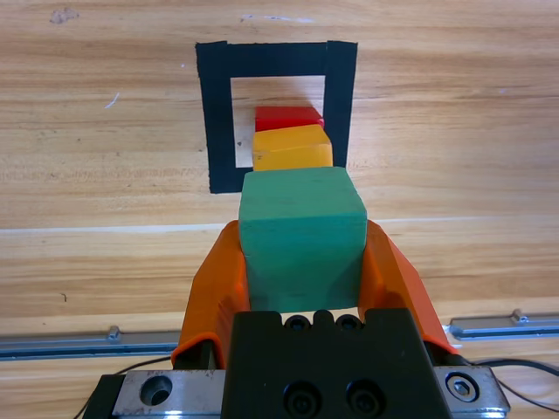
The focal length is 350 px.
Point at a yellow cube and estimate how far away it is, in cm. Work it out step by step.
Pixel: (295, 147)
Endpoints: (253, 149), (330, 144)
Apparent span = √((330 - 253)² + (149 - 144)²) = 77 px
Physical span ≈ 3.8 cm
Distance = focal length · physical span / apparent span = 350 · 3.8 / 77 = 17.3 cm
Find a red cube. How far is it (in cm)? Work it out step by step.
Pixel: (280, 117)
Endpoints: (255, 119), (322, 119)
Apparent span = 322 - 255 = 67 px
Physical span ≈ 4.0 cm
Distance = focal length · physical span / apparent span = 350 · 4.0 / 67 = 20.9 cm
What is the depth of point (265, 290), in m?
0.12
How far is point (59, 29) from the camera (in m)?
0.21
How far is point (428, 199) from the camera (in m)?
0.27
